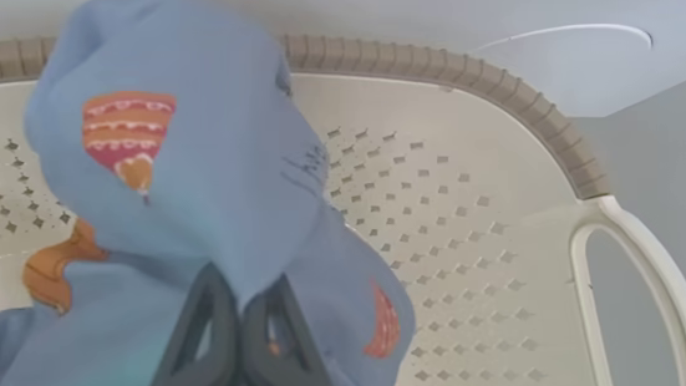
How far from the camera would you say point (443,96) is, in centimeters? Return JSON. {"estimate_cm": 22.7}
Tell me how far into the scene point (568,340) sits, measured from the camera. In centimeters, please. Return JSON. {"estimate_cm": 23.9}
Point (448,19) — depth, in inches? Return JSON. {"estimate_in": 9.1}
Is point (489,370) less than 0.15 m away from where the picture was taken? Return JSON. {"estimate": false}
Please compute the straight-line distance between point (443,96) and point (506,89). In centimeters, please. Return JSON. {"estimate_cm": 2.1}
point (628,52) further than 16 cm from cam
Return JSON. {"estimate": true}
